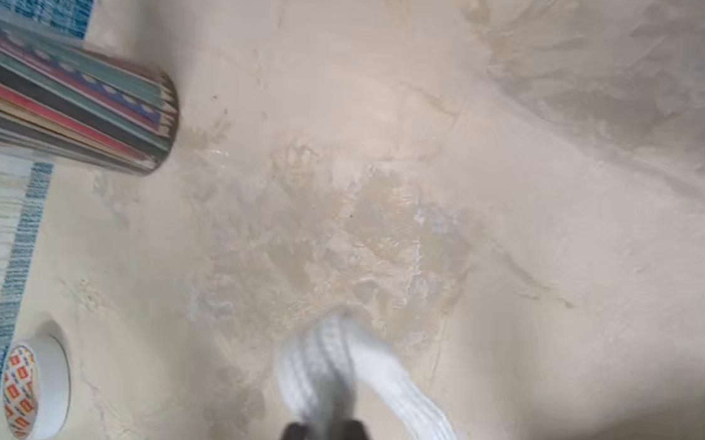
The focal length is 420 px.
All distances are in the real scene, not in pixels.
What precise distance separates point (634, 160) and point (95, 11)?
458 mm

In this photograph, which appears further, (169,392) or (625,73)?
(169,392)

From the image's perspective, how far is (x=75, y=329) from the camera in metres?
0.387

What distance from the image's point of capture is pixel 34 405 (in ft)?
1.227

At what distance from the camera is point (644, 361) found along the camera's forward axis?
17.4 centimetres

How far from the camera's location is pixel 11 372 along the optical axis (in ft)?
1.319

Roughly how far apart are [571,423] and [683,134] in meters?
0.117

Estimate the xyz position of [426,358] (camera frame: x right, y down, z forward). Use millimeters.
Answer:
(36, 65, 217)

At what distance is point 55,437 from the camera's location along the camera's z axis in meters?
0.398

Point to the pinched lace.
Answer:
(316,360)

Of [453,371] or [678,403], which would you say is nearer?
[678,403]

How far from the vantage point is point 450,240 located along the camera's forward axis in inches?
8.43

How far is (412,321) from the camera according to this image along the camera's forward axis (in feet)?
0.728

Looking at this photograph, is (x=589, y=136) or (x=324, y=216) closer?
(x=589, y=136)

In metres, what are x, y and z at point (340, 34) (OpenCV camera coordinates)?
(-0.008, -0.103, 0.252)

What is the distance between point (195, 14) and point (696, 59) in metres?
0.309

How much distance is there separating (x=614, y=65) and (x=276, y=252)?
0.196m

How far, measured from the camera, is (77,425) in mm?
378
